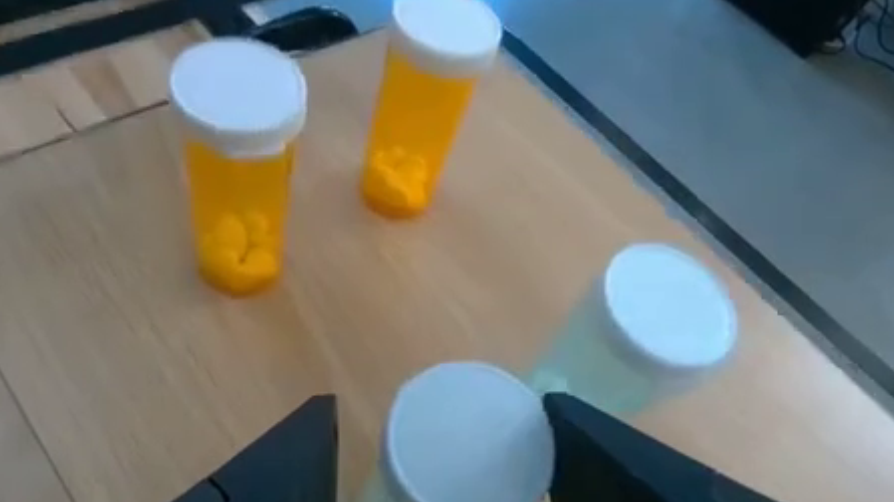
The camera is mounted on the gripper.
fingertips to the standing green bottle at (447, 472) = 1.7 cm
